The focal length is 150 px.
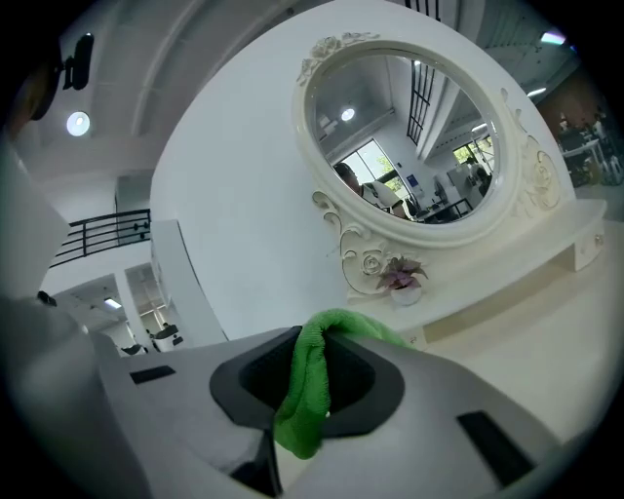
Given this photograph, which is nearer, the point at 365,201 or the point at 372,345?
the point at 372,345

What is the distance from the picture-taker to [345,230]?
35.7 centimetres

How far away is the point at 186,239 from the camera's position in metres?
1.004

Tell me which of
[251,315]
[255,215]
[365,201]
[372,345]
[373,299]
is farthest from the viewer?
[251,315]

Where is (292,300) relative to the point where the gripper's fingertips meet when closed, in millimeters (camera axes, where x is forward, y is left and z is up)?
(448, 73, -135)

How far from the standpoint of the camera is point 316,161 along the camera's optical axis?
344 millimetres

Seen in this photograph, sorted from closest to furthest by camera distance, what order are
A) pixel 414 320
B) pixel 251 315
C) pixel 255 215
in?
pixel 414 320 → pixel 255 215 → pixel 251 315

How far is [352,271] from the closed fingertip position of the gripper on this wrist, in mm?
294

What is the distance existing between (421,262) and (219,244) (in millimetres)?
880

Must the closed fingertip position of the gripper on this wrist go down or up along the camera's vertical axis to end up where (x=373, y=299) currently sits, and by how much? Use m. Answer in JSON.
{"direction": "down", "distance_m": 0.071}

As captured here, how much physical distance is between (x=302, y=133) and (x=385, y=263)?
1.340 feet

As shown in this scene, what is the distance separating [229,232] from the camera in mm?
660

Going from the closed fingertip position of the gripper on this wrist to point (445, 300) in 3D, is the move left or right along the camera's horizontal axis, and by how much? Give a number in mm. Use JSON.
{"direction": "right", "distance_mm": 246}

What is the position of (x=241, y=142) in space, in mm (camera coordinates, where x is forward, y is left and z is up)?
(511, 307, 475)

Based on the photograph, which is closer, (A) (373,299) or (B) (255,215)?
(A) (373,299)

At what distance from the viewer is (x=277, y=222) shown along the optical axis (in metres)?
0.508

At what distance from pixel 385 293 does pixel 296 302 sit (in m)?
0.331

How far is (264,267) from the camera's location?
58.7cm

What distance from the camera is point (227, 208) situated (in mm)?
632

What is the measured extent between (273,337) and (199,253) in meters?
1.145

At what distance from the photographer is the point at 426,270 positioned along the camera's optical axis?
0.286 metres

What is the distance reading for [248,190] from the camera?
54.4cm

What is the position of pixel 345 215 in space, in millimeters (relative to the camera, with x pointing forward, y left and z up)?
(350, -82, 90)

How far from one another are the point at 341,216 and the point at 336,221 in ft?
0.064

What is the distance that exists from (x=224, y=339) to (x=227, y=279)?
65.1 centimetres

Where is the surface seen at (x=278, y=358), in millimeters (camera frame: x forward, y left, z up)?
(74, 20, -62)

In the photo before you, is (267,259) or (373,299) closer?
(373,299)
